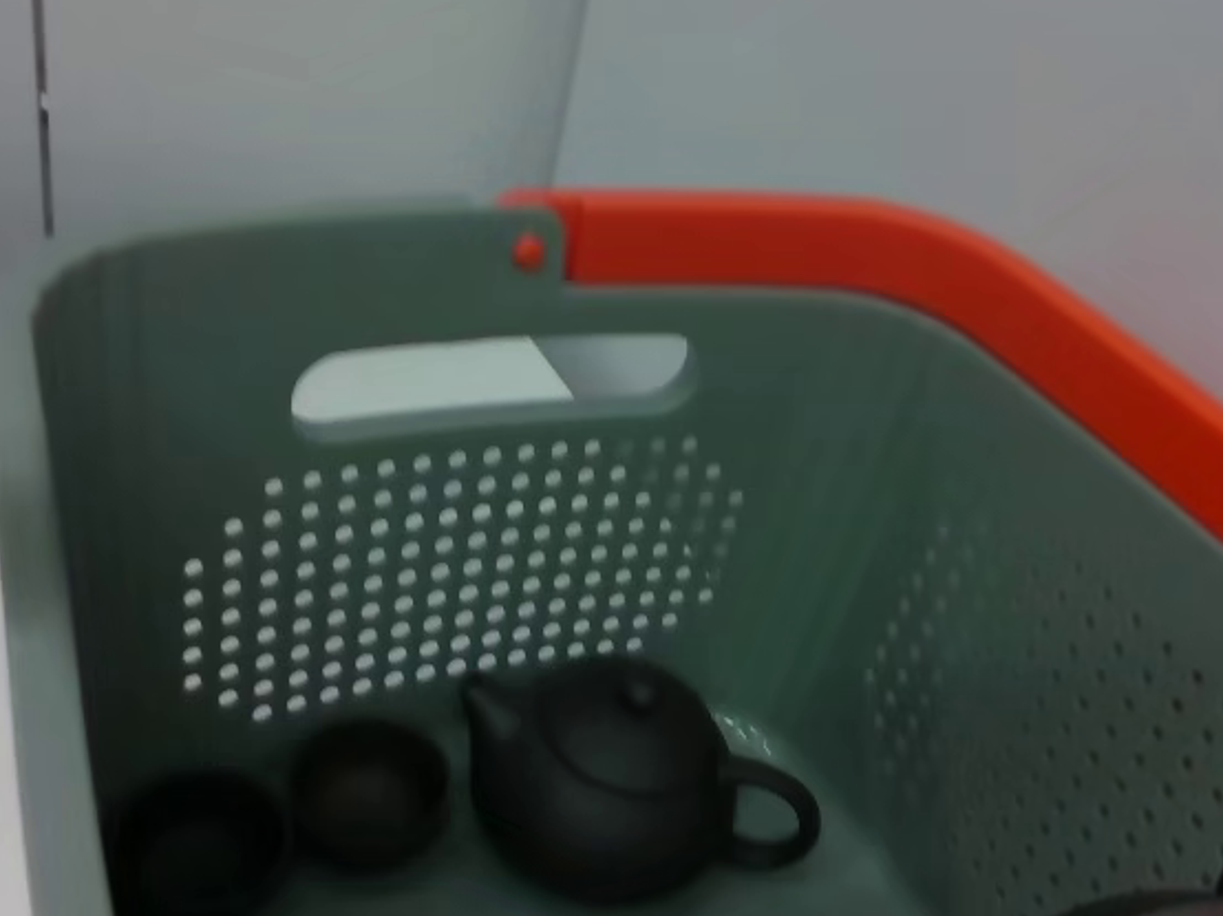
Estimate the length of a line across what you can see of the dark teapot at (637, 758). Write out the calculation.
Real span ≈ 6.7 cm
Edges: (619, 658), (662, 890)
Span in pixels = √((662 - 619)² + (890 - 658)²) = 236 px
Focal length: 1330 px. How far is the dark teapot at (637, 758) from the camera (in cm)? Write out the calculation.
Distance from the camera = focal length × real span / span in pixels = 1330 × 6.7 / 236 = 37.8 cm
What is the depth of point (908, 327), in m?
0.368
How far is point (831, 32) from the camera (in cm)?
45.8
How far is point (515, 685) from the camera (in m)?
0.403
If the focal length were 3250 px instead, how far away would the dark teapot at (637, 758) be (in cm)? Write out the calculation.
Distance from the camera = focal length × real span / span in pixels = 3250 × 6.7 / 236 = 92.3 cm
